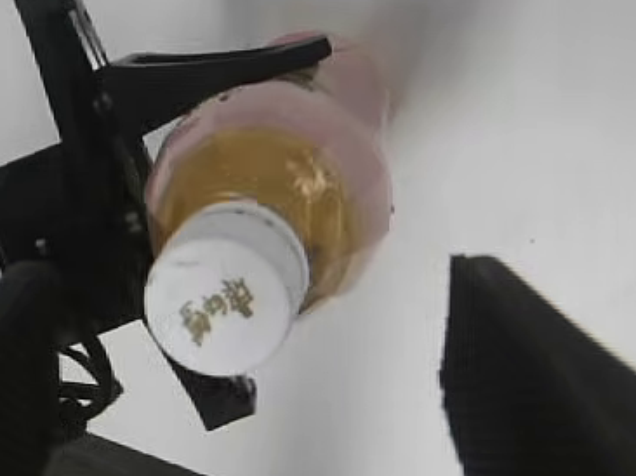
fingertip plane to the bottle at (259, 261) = 1.6in
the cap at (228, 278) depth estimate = 6.5in
